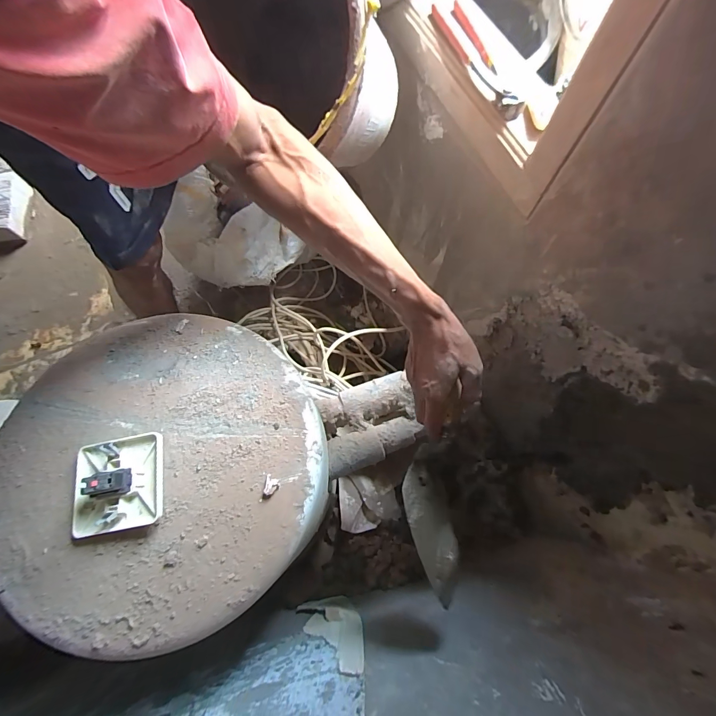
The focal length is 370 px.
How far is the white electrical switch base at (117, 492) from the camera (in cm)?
33.1
